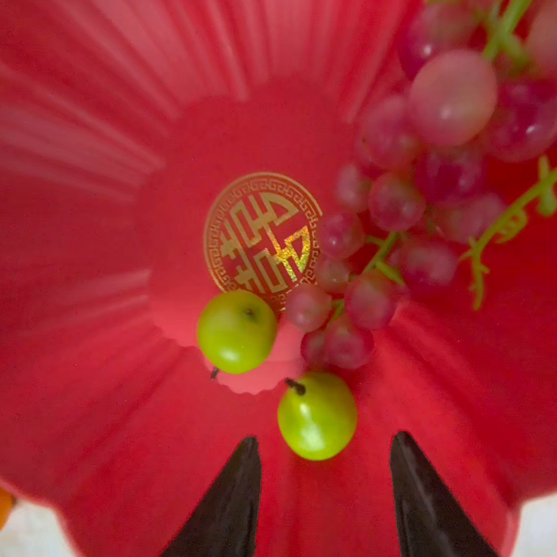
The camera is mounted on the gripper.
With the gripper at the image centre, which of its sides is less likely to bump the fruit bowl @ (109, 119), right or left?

right

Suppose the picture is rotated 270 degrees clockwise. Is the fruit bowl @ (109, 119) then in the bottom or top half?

bottom

